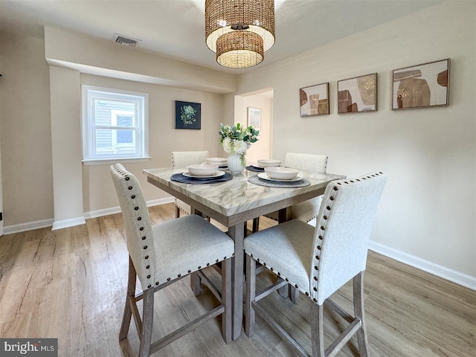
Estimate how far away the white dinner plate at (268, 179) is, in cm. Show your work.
Edge pixels: (257, 176), (302, 179)
Actual span: about 31.0 cm
Span in the image = sqrt((302 - 257)^2 + (179 - 176)^2) = 45 px
Focal length: about 220 px
Depth = focal length * actual span / span in the image = 220 * 31.0 / 45 = 151.6 cm
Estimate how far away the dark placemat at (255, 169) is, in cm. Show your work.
Edge pixels: (246, 166), (263, 171)
Actual span: about 17.2 cm
Span in the image = sqrt((263 - 246)^2 + (171 - 166)^2) = 18 px
Depth = focal length * actual span / span in the image = 220 * 17.2 / 18 = 210.2 cm
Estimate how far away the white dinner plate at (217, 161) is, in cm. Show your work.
Edge pixels: (206, 161), (227, 162)
Actual span: about 21.0 cm
Span in the image = sqrt((227 - 206)^2 + (162 - 161)^2) = 21 px
Depth = focal length * actual span / span in the image = 220 * 21.0 / 21 = 220.0 cm
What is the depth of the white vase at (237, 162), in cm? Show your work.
Edge pixels: (235, 153), (235, 174)
Actual span: about 17.0 cm
Span in the image = 174 - 153 = 21 px
Depth = focal length * actual span / span in the image = 220 * 17.0 / 21 = 178.1 cm
